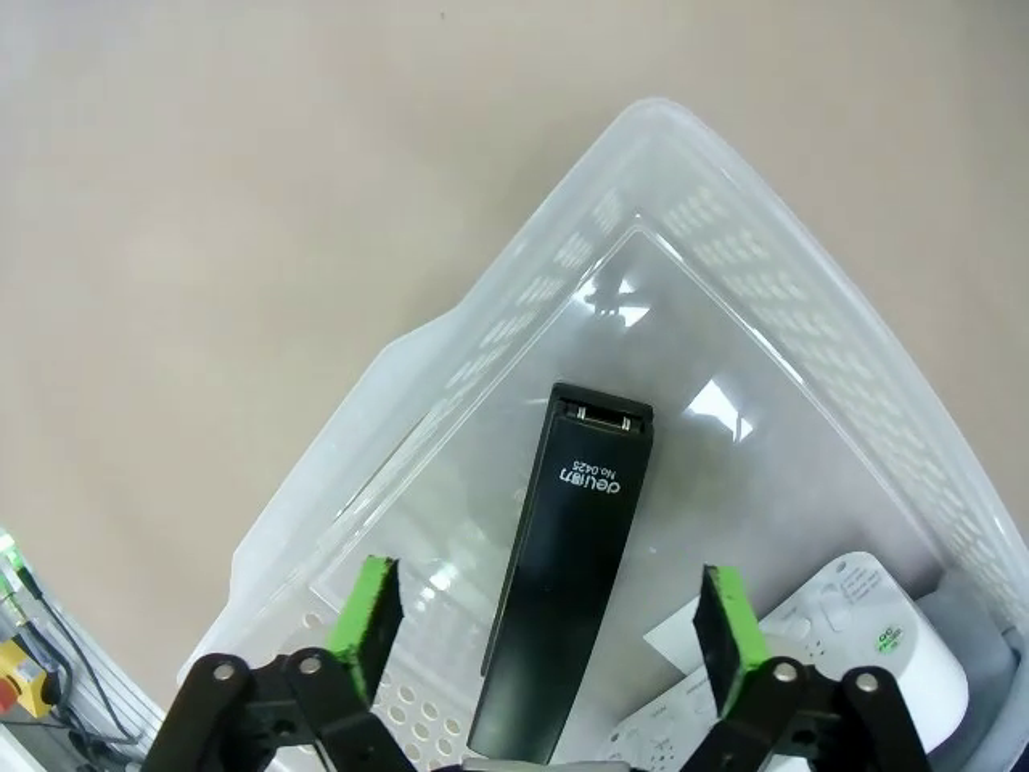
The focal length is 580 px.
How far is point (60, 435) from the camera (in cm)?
23.4
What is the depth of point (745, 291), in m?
0.17
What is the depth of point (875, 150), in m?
0.15
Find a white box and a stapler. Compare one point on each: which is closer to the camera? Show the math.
White box: at (836, 636), depth: about 15.2 cm
Stapler: at (571, 549), depth: about 17.2 cm
Depths: 15.2 < 17.2
Closer: white box
